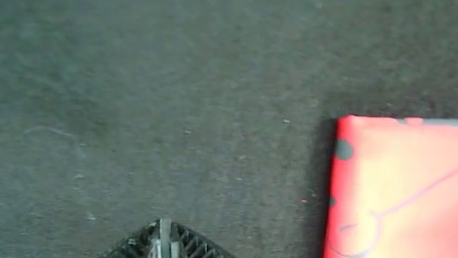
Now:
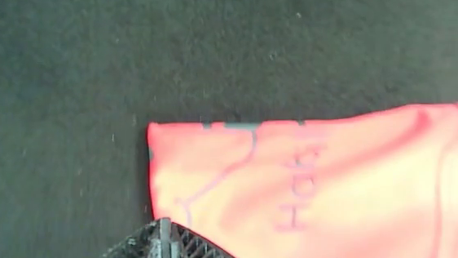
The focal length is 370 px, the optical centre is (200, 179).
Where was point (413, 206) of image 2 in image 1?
out of view
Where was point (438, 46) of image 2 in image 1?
out of view
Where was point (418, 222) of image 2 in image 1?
out of view
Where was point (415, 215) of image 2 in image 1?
out of view
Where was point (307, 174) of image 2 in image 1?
out of view
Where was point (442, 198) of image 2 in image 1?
out of view
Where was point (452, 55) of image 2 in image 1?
out of view
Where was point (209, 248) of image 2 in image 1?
on the gripper
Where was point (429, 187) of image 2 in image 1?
out of view
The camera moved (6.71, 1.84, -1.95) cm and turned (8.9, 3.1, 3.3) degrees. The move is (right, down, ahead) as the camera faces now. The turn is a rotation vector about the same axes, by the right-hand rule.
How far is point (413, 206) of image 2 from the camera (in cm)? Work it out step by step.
Match in image 1: out of view, so can't triangulate
Estimated depth ≈ 16.7 cm
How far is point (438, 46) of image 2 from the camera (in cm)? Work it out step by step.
Match in image 1: out of view, so can't triangulate
Estimated depth ≈ 17.2 cm
